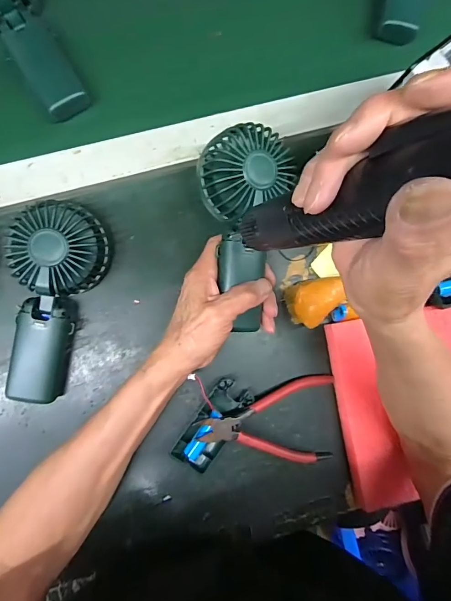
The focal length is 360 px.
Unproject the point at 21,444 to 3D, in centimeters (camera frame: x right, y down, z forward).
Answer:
(-19.7, 13.9, 35.1)

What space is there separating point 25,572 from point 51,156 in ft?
1.184

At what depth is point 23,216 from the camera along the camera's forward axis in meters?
0.315

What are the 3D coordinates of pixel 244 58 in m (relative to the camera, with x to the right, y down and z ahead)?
(0.038, -0.484, 0.727)

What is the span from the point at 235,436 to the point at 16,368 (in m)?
0.213

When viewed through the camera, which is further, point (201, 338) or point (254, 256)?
point (254, 256)

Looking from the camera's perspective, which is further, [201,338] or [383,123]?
[201,338]

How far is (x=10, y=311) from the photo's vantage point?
1.160 feet

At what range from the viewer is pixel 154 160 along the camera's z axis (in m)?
0.370

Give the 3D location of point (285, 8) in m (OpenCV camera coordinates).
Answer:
(0.112, -0.550, 0.685)

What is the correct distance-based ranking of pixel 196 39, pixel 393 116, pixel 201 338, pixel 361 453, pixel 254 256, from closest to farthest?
pixel 393 116, pixel 201 338, pixel 254 256, pixel 361 453, pixel 196 39

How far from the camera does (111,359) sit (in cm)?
36.6

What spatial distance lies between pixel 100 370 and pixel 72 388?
1.26 inches

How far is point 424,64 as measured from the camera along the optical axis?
0.250 meters

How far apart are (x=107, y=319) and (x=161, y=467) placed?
16.0 cm

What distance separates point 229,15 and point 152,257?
599 mm

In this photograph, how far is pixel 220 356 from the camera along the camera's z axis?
39.0 centimetres

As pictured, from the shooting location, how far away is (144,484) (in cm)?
36.6

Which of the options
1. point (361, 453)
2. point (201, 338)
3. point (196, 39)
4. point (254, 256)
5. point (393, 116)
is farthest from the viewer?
point (196, 39)

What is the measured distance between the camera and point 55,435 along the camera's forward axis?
359 mm

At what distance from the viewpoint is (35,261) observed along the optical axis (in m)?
0.316

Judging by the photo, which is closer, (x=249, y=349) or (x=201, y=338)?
(x=201, y=338)

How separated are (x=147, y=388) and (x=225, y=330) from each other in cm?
8.6
